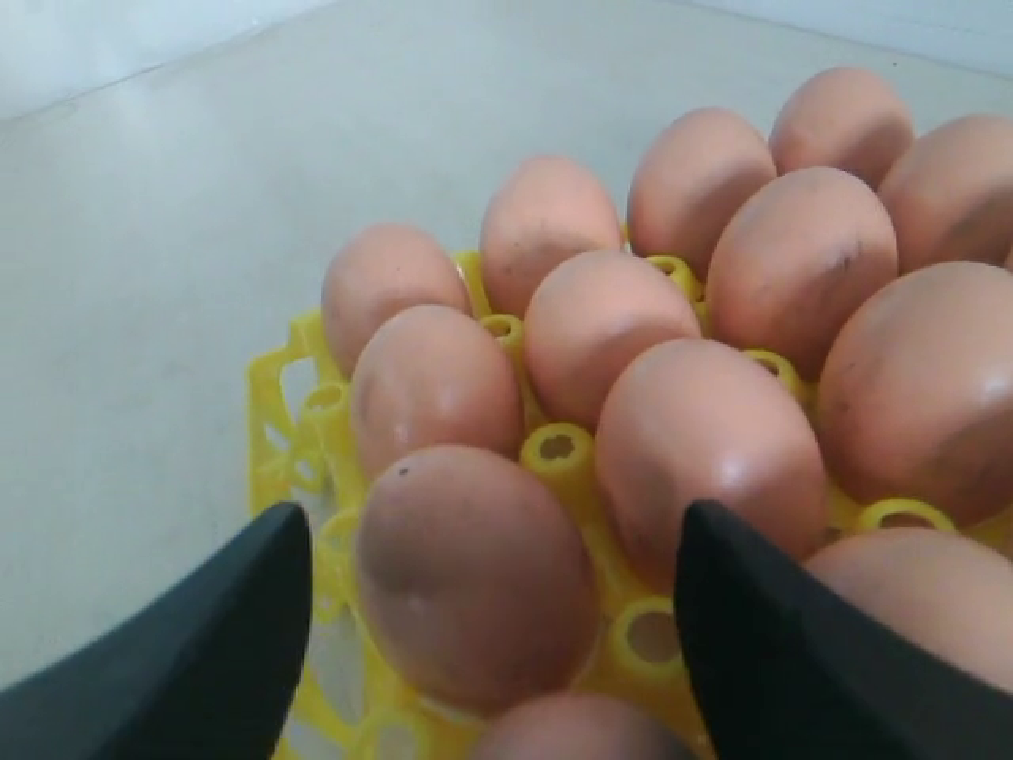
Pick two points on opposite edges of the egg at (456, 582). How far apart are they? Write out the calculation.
Actual size ≈ 3.9 cm
Endpoints: (366, 618), (579, 534)
Size in the image = √((579 − 366)² + (618 − 534)²) = 229 px
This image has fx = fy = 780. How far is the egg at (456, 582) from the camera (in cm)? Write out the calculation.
Distance = focal length × actual size / size in the image = 780 × 3.9 / 229 = 13.3 cm
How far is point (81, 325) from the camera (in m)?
0.36
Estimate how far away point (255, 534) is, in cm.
10.3
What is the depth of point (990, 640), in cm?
10.1
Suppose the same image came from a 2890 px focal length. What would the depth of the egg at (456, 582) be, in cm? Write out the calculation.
Distance = focal length × actual size / size in the image = 2890 × 3.9 / 229 = 49.2 cm
